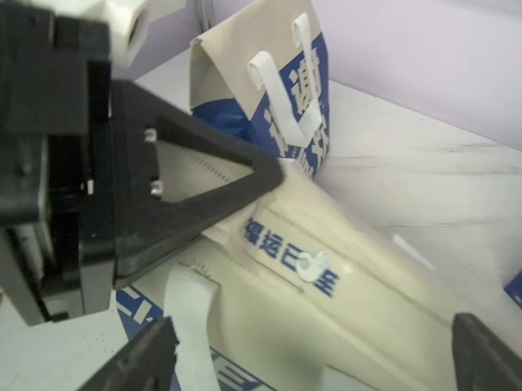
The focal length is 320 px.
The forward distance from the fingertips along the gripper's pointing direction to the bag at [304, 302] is 0.03 meters.
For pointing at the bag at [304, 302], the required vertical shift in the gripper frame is down.
